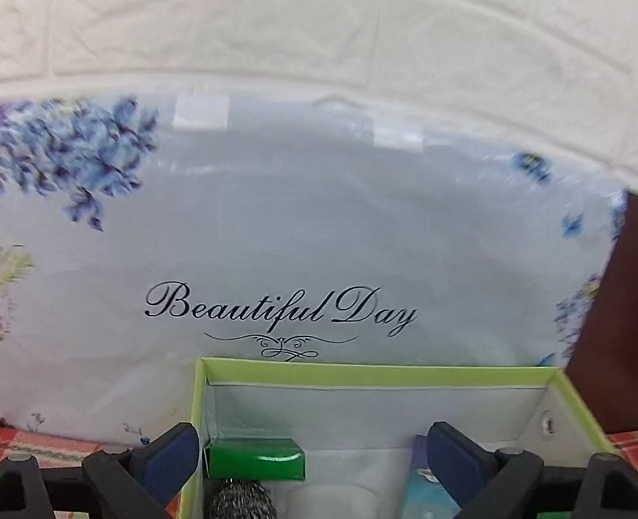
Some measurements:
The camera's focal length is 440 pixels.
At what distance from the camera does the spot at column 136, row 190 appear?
22.5 cm
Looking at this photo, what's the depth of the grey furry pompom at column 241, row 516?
22.3 cm
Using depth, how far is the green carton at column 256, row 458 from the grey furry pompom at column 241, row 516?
3.8 cm
